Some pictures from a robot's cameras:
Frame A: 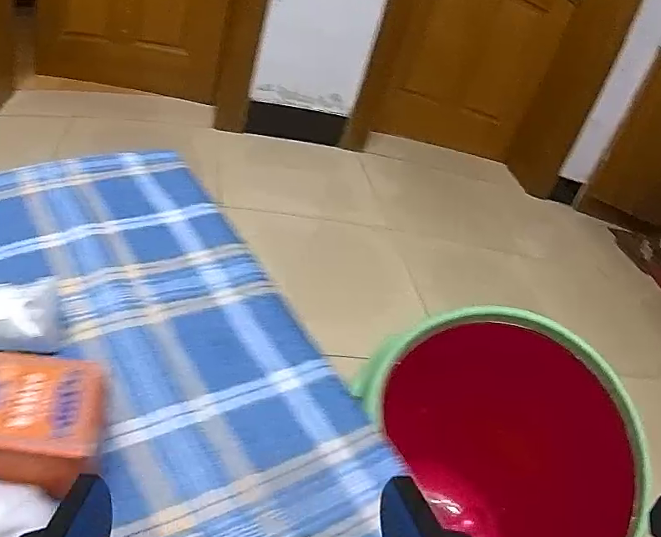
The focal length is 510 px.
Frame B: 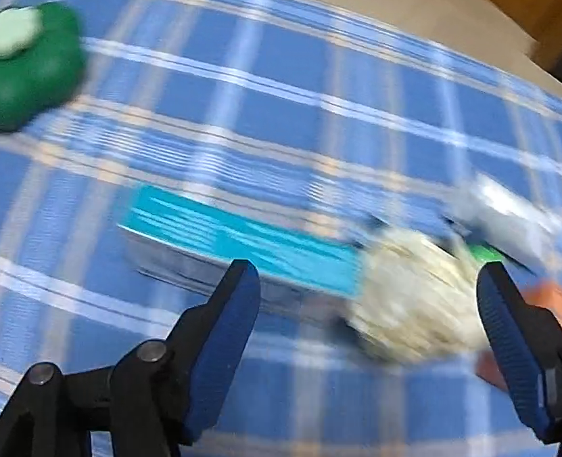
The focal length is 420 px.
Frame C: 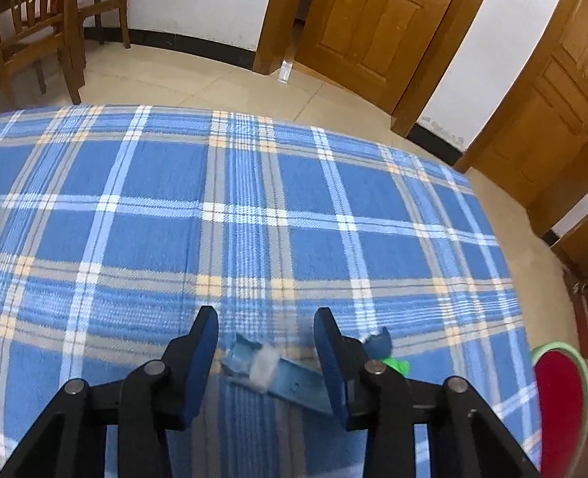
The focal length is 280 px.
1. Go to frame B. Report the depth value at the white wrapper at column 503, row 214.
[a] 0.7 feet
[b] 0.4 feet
a
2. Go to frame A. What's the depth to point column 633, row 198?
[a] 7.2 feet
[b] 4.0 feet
a
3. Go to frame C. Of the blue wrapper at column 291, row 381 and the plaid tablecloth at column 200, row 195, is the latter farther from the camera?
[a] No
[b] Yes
b
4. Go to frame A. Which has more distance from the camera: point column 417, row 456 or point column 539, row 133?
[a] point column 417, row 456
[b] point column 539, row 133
b
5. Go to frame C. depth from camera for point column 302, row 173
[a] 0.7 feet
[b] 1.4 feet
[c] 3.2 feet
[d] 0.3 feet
a
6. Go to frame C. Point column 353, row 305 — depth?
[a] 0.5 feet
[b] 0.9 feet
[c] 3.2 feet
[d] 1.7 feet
a
